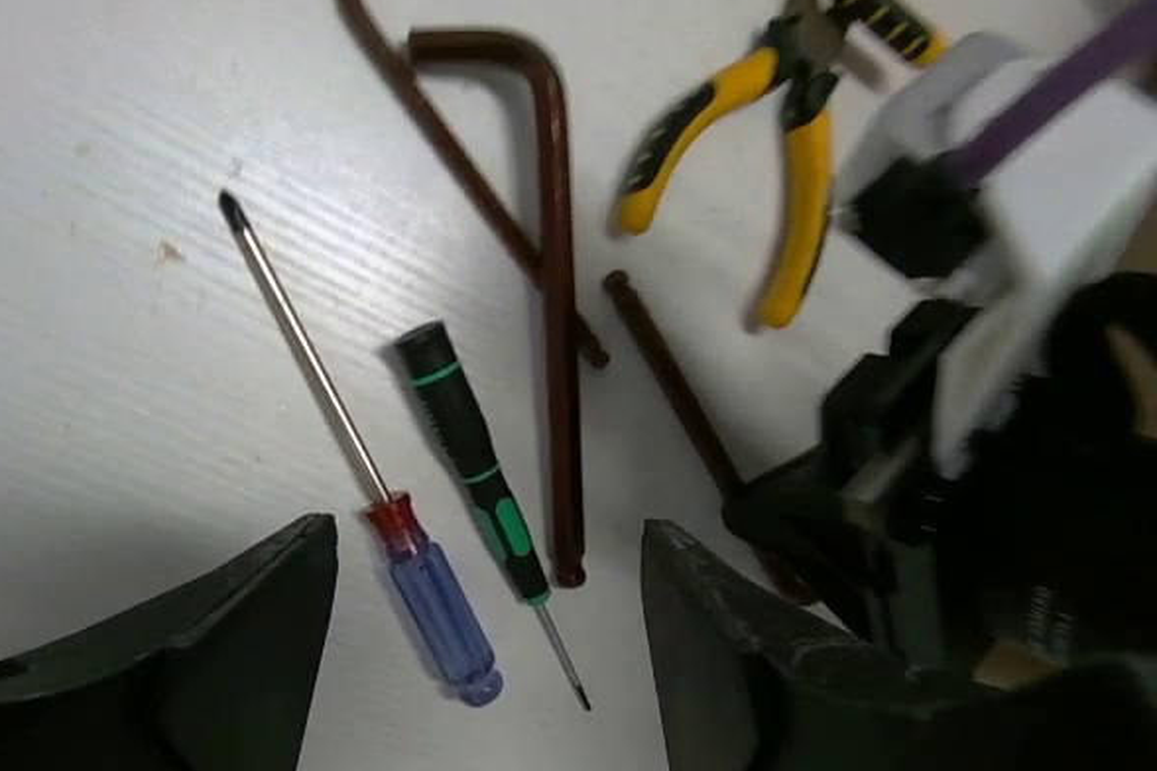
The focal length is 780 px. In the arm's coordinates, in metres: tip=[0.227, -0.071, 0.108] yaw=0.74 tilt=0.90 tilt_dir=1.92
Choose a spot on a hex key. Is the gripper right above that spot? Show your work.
Hex key: at (390, 65)
Spot straight below the gripper: (365, 482)
Error right in the picture ≈ 0.009 m
Error up in the picture ≈ 0.122 m
Picture right, in the arm's axes = (cos(yaw), sin(yaw)) = (cos(0.74), sin(0.74)) = (0.738, 0.674)
Picture up, in the arm's axes = (-sin(yaw), cos(yaw)) = (-0.674, 0.738)
Move = error right · picture right + error up · picture up = 0.009 · (0.738, 0.674) + 0.122 · (-0.674, 0.738) = (-0.076, 0.096) m
Goal = tip + move = (0.227, -0.071) + (-0.076, 0.096) = (0.151, 0.025) m
Distance to move = √((-0.076)² + 0.096²) = 0.122 m
Lined up (within 0.02 m)? 0.122 ≥ 0.02, so no
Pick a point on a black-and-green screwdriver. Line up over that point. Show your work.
Black-and-green screwdriver: at (437, 380)
Spot straight below the gripper: (365, 482)
Error right in the picture ≈ 0.020 m
Error up in the picture ≈ 0.031 m
Picture right, in the arm's axes = (cos(yaw), sin(yaw)) = (cos(0.74), sin(0.74)) = (0.738, 0.674)
Picture up, in the arm's axes = (-sin(yaw), cos(yaw)) = (-0.674, 0.738)
Move = error right · picture right + error up · picture up = 0.020 · (0.738, 0.674) + 0.031 · (-0.674, 0.738) = (-0.006, 0.036) m
Goal = tip + move = (0.227, -0.071) + (-0.006, 0.036) = (0.221, -0.035) m
Distance to move = √((-0.006)² + 0.036²) = 0.036 m
Lined up to begin with (within 0.02 m)? 0.036 ≥ 0.02, so no
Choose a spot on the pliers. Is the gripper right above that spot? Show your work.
Pliers: at (799, 46)
Spot straight below the gripper: (365, 482)
Error right in the picture ≈ 0.153 m
Error up in the picture ≈ 0.149 m
Picture right, in the arm's axes = (cos(yaw), sin(yaw)) = (cos(0.74), sin(0.74)) = (0.738, 0.674)
Picture up, in the arm's axes = (-sin(yaw), cos(yaw)) = (-0.674, 0.738)
Move = error right · picture right + error up · picture up = 0.153 · (0.738, 0.674) + 0.149 · (-0.674, 0.738) = (0.012, 0.213) m
Goal = tip + move = (0.227, -0.071) + (0.012, 0.213) = (0.239, 0.142) m
Distance to move = √(0.012² + 0.213²) = 0.213 m
Lined up (within 0.02 m)? 0.213 ≥ 0.02, so no
